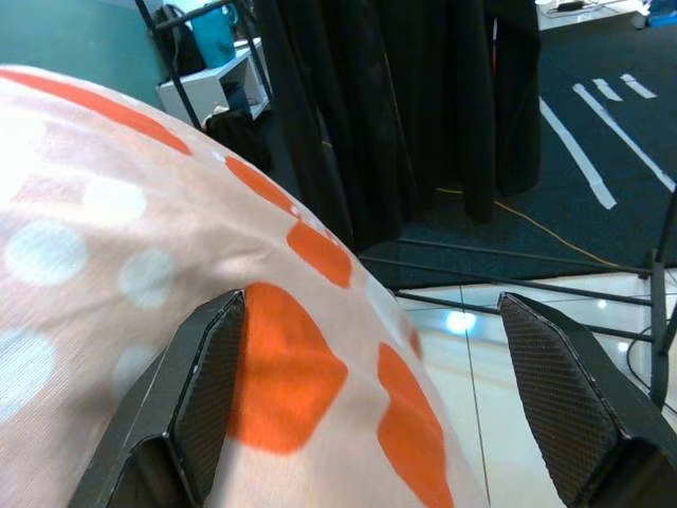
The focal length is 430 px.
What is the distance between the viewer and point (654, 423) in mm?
67

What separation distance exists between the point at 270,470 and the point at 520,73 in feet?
2.36

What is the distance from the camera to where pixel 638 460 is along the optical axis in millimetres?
65

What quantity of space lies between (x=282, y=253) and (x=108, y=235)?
59mm

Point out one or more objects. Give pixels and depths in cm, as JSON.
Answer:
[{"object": "pillow", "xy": [126, 286], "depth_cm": 10.0}]

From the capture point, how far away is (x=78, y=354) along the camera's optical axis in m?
0.09

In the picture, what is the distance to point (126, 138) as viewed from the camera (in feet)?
0.48

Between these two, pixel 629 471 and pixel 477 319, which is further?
pixel 477 319

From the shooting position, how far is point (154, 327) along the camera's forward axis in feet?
0.34

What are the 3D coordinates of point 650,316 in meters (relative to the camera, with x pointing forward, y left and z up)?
(0.937, -0.680, -0.145)

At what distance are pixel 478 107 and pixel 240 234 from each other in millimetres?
642

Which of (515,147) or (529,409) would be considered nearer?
(529,409)

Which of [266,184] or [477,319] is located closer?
[266,184]

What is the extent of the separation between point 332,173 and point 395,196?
0.12 m

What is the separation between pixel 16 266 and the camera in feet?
0.29

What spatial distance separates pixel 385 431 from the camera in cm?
12.5

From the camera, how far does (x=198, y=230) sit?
0.404ft

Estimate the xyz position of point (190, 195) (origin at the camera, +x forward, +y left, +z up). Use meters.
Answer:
(0.138, 0.047, 0.017)
